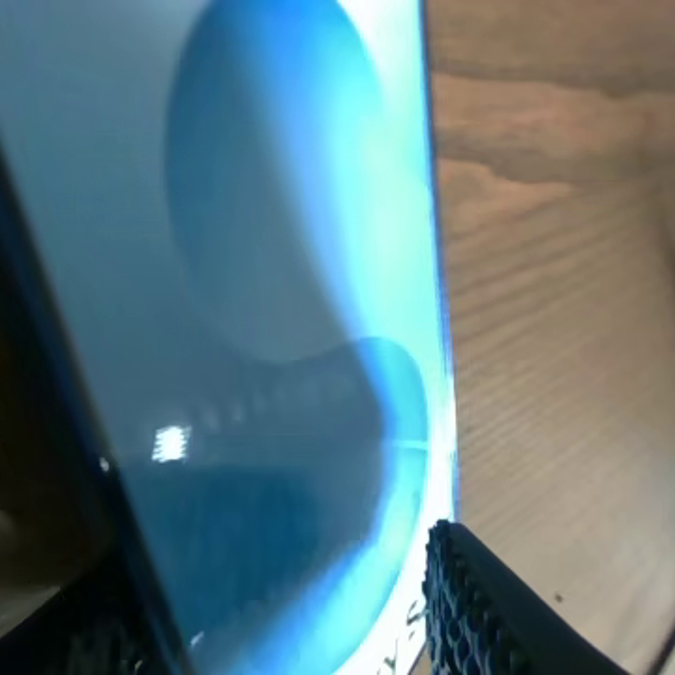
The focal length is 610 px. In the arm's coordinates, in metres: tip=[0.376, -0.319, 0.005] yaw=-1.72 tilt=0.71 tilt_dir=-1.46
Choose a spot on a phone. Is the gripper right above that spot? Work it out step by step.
Phone: pixel (184, 139)
Where the gripper would land: (298, 553)
Error right in the image ≈ -0.015 m
Error up in the image ≈ 0.061 m
Image right, in the arm's axes = (cos(yaw), sin(yaw)) = (cos(-1.72), sin(-1.72)) = (-0.149, -0.989)
Image up, in the arm's axes = (-sin(yaw), cos(yaw)) = (0.989, -0.149)
Move = error right × image right + error up × image up = -0.015 × (-0.149, -0.989) + 0.061 × (0.989, -0.149) = (0.063, 0.006) m
Target = tip + move = (0.376, -0.319) + (0.063, 0.006) = (0.439, -0.313) m
Distance to move = √(0.063² + 0.006²) = 0.063 m
Lined up (within 0.02 m)? 0.063 ≥ 0.02, so no
